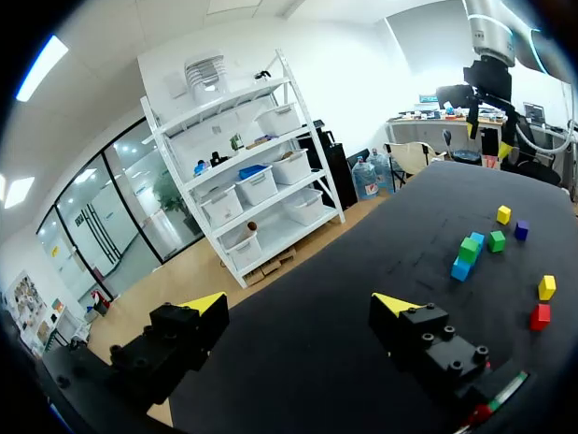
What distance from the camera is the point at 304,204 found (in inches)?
65.30

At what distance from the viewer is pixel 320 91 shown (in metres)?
1.893

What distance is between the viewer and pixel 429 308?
0.218 feet

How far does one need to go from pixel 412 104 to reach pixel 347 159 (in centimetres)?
134.7

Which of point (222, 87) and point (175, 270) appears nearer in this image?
point (222, 87)

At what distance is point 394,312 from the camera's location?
0.074 meters

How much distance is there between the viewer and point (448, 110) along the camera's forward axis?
1.630 metres

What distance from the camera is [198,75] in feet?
3.411

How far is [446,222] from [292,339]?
0.429 metres

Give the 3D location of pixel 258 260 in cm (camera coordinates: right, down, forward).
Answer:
(-25.7, 35.8, 159.2)

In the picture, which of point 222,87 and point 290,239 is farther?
point 290,239

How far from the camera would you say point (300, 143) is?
197.0 centimetres

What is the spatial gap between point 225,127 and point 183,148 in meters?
0.425

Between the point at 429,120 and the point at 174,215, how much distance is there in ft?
11.817

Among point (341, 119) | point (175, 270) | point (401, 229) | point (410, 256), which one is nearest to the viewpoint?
point (410, 256)

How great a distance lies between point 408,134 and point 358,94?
3.503 feet

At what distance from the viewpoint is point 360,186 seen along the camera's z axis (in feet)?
6.567

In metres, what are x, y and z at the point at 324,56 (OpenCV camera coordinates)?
(0.397, -1.941, 1.760)

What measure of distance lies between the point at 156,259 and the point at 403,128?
4.383 metres

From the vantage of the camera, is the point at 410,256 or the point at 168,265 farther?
the point at 168,265

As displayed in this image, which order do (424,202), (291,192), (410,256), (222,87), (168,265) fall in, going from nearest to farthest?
(410,256)
(424,202)
(222,87)
(291,192)
(168,265)

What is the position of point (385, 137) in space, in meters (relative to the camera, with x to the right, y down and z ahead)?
(1.342, -1.144, 2.378)

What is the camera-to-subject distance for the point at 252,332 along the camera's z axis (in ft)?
1.072
